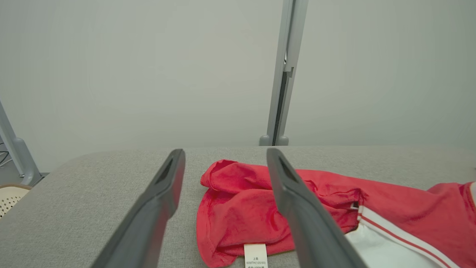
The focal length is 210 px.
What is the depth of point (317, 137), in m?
0.84
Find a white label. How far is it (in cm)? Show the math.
Pixel: (256, 257)
Edge pixels: (244, 259), (266, 258)
Apparent span = √((266 − 244)² + (259 − 258)²) = 22 px
Actual span ≈ 2.5 cm
Depth = focal length × actual span / apparent span = 210 × 2.5 / 22 = 23.9 cm
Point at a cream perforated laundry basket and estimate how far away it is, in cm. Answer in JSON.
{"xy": [1, 200], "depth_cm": 67.9}
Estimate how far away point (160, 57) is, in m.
0.67
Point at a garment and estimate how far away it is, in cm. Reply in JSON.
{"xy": [439, 220], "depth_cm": 24.3}
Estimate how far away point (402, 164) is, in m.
0.43
